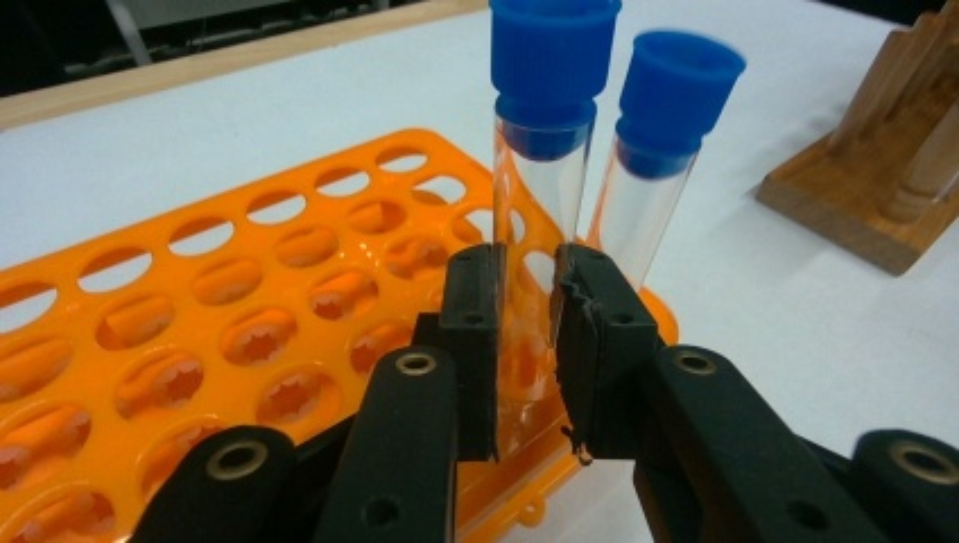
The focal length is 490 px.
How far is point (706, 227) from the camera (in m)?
0.223
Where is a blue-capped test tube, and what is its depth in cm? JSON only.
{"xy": [688, 69], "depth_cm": 6.8}
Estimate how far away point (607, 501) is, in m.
0.138
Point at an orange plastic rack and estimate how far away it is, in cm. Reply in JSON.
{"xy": [211, 322], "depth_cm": 12.0}
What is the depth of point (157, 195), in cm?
23.0
